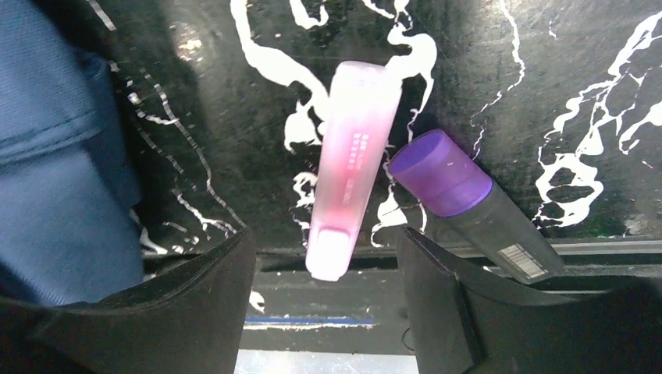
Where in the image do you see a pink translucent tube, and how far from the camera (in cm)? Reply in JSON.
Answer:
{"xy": [350, 167], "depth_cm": 13.3}

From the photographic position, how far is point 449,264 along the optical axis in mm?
96

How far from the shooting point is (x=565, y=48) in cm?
10.5

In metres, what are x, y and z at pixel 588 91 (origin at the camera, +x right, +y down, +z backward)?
(0.087, -0.034, -0.113)

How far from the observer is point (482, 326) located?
0.220 feet

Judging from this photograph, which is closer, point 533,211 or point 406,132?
point 406,132

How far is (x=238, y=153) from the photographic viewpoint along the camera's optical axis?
5.96 inches

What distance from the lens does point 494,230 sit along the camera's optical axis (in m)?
0.14

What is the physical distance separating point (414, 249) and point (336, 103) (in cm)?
5.8

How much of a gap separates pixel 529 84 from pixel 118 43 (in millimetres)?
146

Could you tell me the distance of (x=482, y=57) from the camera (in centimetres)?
11.0

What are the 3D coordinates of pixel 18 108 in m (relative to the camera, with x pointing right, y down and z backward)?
(-0.095, -0.025, -0.101)

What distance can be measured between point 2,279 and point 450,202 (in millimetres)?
159

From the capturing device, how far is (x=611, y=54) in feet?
0.34

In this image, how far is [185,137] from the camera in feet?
0.49

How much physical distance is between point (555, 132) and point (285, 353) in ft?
0.93

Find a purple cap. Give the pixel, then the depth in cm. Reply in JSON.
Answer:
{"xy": [468, 203], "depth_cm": 13.2}

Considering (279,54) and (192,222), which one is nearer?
(279,54)
